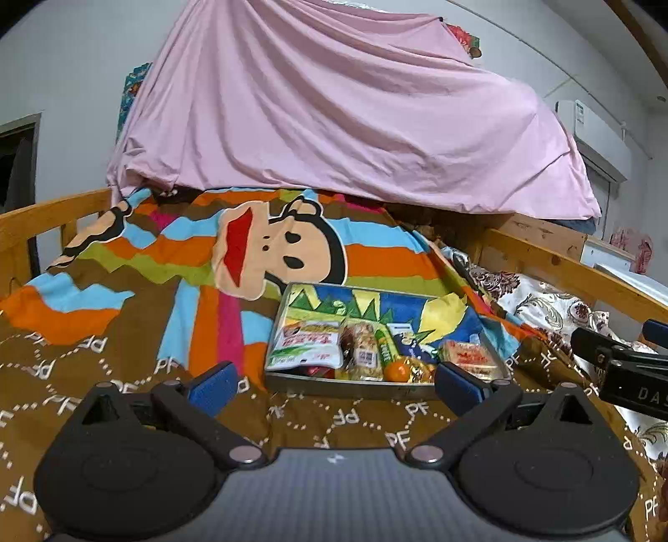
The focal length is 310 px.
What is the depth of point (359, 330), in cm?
47.7
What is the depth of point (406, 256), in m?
0.727
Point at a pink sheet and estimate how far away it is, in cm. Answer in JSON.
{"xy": [256, 93], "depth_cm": 79.6}
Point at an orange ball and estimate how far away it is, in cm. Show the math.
Location: (397, 371)
Edge pixels: (383, 371), (410, 371)
Span in pixels = 410 − 383 = 27 px
Real span ≈ 3.5 cm
Distance = focal length × real span ÷ span in pixels = 310 × 3.5 ÷ 27 = 40.2 cm
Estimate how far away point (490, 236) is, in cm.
85.9
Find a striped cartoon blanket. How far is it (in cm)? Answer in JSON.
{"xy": [172, 287], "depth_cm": 44.4}
